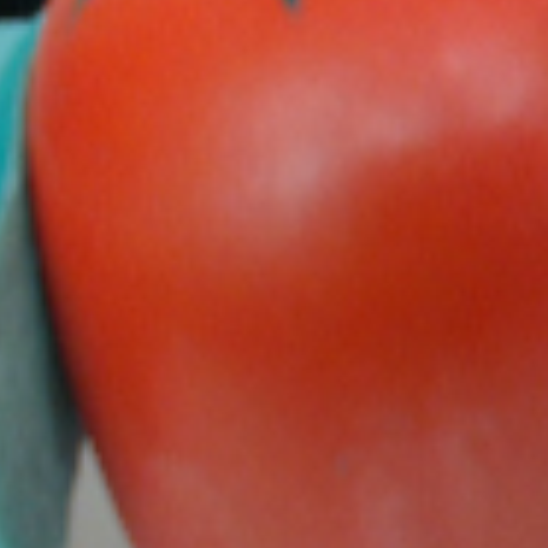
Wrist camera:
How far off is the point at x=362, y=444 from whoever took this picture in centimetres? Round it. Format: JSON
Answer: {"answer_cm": 6}
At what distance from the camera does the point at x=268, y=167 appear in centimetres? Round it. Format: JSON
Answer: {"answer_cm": 5}
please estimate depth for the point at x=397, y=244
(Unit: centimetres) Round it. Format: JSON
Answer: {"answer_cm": 5}
